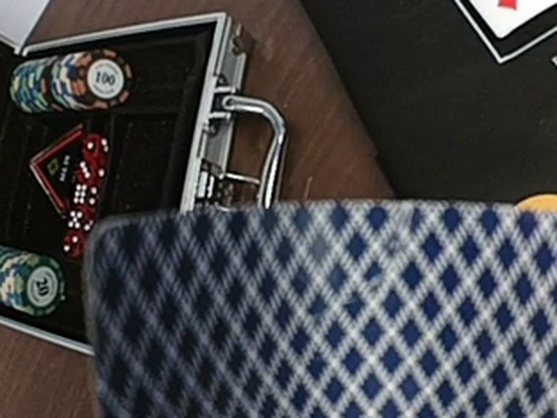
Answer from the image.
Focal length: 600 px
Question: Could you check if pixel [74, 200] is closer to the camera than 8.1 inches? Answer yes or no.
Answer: No

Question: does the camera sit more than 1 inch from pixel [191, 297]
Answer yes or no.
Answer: Yes

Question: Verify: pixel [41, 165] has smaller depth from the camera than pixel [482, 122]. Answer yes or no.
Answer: No

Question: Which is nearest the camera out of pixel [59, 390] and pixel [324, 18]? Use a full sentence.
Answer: In this photo, of pixel [59, 390] and pixel [324, 18], the one closer to the camera is pixel [324, 18].

